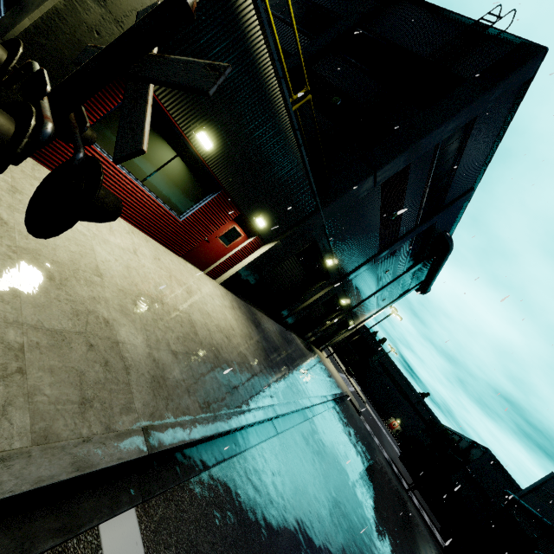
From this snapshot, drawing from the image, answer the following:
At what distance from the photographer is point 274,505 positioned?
546 cm

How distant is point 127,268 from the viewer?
556 cm

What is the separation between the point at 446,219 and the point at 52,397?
22579mm

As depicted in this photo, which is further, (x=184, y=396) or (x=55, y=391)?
(x=184, y=396)

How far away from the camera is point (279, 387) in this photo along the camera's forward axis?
9.57m

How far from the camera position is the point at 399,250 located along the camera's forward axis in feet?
64.3

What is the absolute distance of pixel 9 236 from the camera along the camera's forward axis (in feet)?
11.5

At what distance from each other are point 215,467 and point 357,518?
296 inches

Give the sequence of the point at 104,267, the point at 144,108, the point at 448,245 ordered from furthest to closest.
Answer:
1. the point at 448,245
2. the point at 104,267
3. the point at 144,108

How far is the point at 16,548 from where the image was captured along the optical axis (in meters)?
2.06

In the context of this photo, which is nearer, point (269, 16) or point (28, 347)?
point (28, 347)

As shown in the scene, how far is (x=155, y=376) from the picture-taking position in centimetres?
430

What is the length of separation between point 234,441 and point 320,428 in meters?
7.96

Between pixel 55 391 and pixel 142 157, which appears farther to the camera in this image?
pixel 142 157

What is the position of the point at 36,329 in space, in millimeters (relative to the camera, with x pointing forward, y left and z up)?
(3055, 2649, -578)

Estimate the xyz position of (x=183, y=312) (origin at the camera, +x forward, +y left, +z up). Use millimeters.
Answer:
(6543, 2218, -849)

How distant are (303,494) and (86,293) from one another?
22.2ft

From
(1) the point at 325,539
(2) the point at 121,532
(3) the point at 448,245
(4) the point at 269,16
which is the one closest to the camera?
(2) the point at 121,532

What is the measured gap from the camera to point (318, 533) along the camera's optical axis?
6.28 m

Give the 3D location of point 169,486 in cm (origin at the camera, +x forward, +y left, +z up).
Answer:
(354, 138, -268)

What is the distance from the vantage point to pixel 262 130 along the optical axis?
707 cm

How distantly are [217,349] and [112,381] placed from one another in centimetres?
356

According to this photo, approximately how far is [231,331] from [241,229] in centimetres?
352
